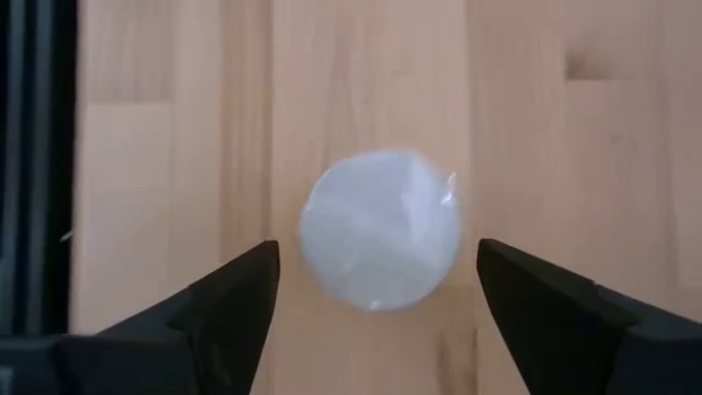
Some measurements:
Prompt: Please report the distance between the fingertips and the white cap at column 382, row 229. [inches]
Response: Estimated at 0.8 in.

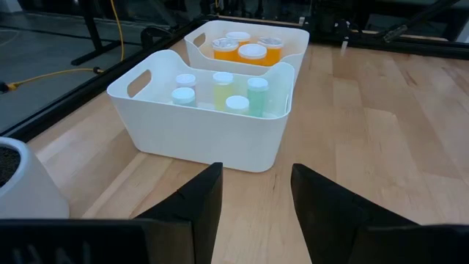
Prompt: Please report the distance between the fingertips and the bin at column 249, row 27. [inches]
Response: Estimated at 16.5 in.

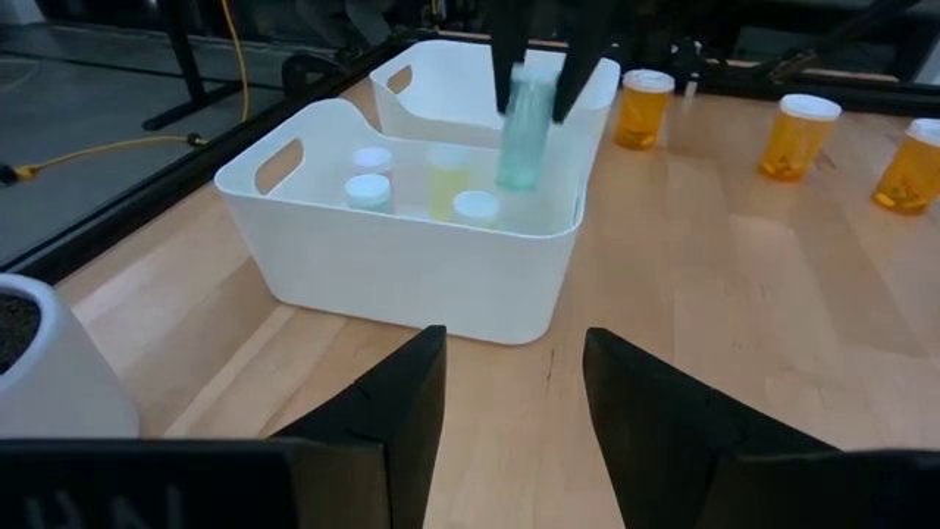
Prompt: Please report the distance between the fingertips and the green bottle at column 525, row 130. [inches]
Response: Estimated at 6.7 in.

